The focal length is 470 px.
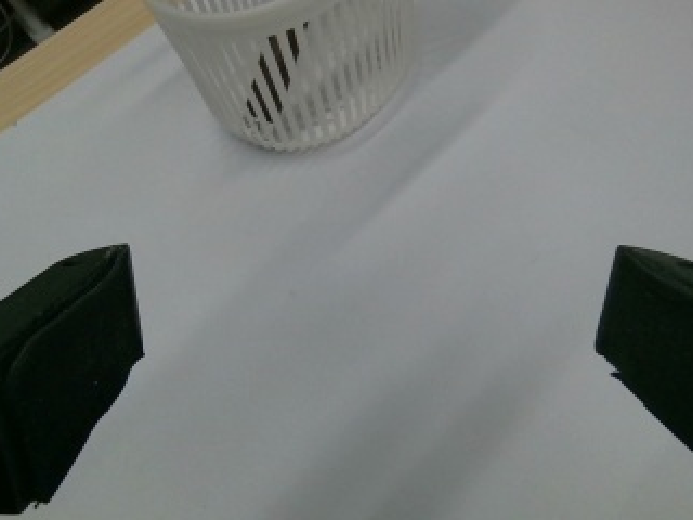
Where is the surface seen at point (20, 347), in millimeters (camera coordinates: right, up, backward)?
(-43, -12, -60)

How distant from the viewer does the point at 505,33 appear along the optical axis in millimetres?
276

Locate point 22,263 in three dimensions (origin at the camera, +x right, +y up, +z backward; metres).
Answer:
(-0.174, -0.002, -0.245)

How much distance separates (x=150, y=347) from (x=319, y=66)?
0.485ft

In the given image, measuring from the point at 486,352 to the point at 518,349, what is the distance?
0.013 meters

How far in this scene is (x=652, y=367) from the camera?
0.081 metres

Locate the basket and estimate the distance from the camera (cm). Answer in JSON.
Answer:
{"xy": [299, 68], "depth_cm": 20.1}

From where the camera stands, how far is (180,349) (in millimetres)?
211

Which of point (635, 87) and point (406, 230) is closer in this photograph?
point (406, 230)

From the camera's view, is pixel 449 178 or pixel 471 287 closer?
pixel 471 287

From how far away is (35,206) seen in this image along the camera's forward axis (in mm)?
262

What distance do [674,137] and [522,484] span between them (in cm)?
18.0

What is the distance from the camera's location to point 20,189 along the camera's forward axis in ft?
0.888

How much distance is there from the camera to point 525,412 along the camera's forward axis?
181 mm

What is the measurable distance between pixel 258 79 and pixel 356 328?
118 millimetres

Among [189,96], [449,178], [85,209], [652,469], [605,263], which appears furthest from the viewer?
[189,96]

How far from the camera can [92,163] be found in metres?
0.273

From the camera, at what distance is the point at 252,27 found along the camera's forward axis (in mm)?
179
